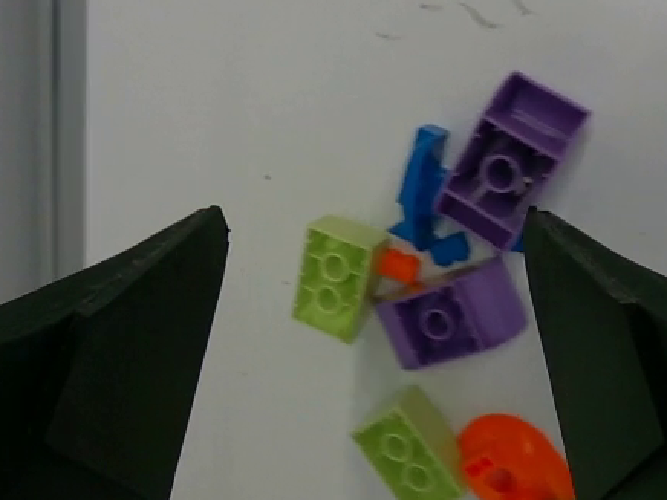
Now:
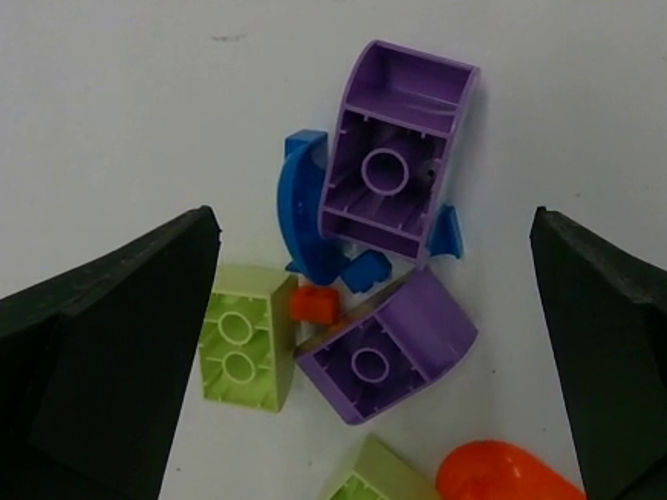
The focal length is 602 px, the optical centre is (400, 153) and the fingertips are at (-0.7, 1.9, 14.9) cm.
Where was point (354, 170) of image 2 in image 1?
[474, 166]
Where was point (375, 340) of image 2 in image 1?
[445, 305]
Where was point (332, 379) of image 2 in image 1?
[403, 328]
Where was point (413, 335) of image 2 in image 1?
[478, 309]
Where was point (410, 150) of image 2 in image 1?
[521, 162]
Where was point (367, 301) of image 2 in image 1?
[444, 275]
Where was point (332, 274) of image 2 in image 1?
[425, 245]
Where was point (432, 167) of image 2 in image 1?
[532, 179]
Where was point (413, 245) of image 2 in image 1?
[506, 237]
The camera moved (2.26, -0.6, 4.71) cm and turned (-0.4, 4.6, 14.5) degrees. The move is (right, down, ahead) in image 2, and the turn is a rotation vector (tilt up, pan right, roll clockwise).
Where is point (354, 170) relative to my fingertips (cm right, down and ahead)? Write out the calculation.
In image 1: (474, 166)
Lens distortion: small
Without the rotation = (474, 166) rotated by (0.4, -4.6, -14.5) degrees = (426, 149)
Shift in x = 426 - 354 = 72 px
Pixels from centre = 426 - 400 = 26 px
Depth = (focal length * move right - pixels from centre * move ahead) / shift = (602 * 2.26 - 26 * 4.71) / 72 = (1360.52 - 122.46) / 72 = 1238.06 / 72 = 17.2 cm
Right of the camera = (x - centre x) * depth / focal length = (354 - 400) * 17.2 / 602 = -1.3 cm
Down from the camera = (y - centre y) * depth / focal length = (170 - 153) * 17.2 / 602 = 0.5 cm
Offset = (right, down, depth) - fingertips = (-1.3, 0.5, 17.2) - (-0.7, 1.9, 14.9) = (-0.6, -1.4, 2.3) cm
Between the fingers? no
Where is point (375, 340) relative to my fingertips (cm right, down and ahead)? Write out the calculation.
In image 1: (445, 305)
Lens distortion: small
Without the rotation = (445, 305) rotated by (0.4, -4.6, -14.5) degrees = (433, 290)
Shift in x = 433 - 375 = 58 px
Pixels from centre = 433 - 400 = 33 px
Depth = (focal length * move right - pixels from centre * move ahead) / shift = (602 * 2.26 - 33 * 4.71) / 58 = (1360.52 - 155.43) / 58 = 1205.09 / 58 = 20.8 cm
Right of the camera = (x - centre x) * depth / focal length = (375 - 400) * 20.8 / 602 = -0.9 cm
Down from the camera = (y - centre y) * depth / focal length = (340 - 153) * 20.8 / 602 = 6.5 cm
Offset = (right, down, depth) - fingertips = (-0.9, 6.5, 20.8) - (-0.7, 1.9, 14.9) = (-0.2, 4.6, 5.9) cm
Between the fingers? no
